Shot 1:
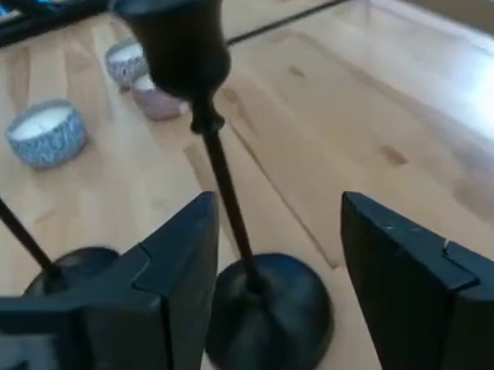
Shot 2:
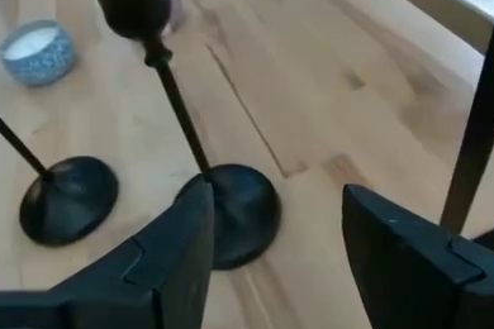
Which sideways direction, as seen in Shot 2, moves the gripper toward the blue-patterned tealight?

Left

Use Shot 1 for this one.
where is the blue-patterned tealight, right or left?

Left

